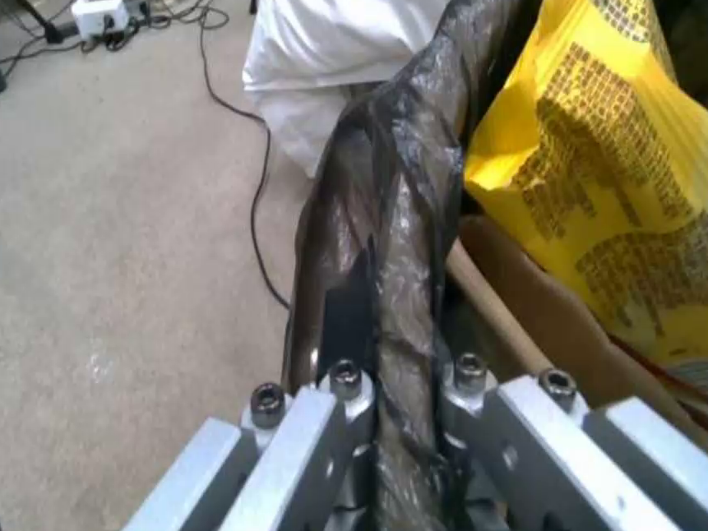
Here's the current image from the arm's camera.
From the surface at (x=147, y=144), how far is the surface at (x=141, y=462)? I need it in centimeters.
67.3

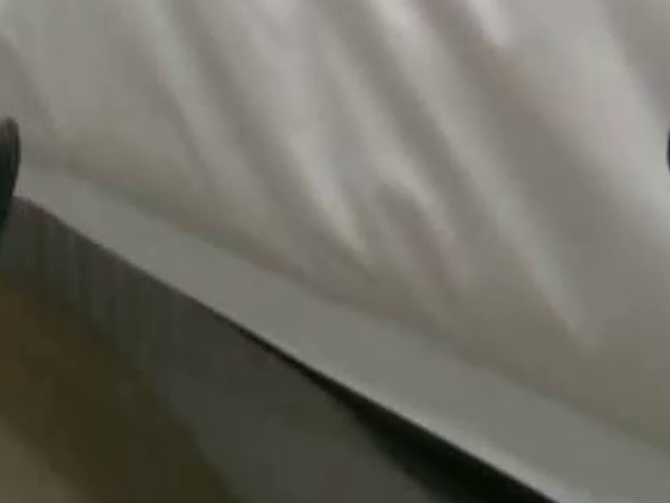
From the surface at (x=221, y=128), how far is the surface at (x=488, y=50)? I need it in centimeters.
14.0

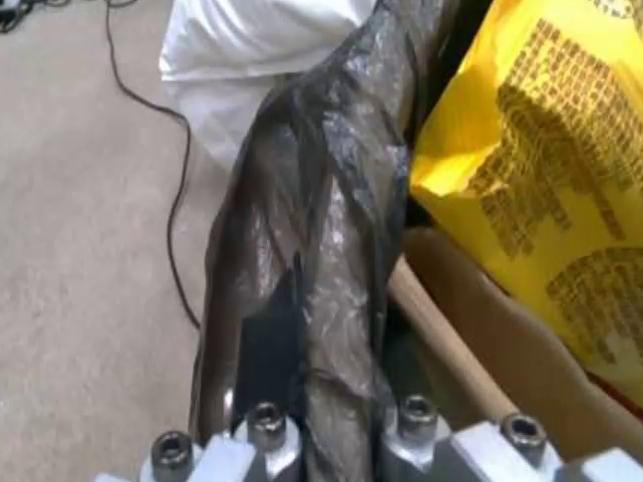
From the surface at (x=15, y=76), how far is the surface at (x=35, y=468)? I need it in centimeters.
92.4

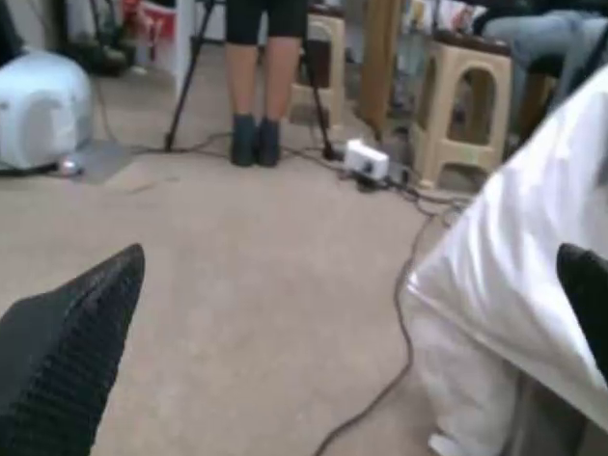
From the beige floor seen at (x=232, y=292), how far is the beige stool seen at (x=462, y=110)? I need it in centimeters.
118.2

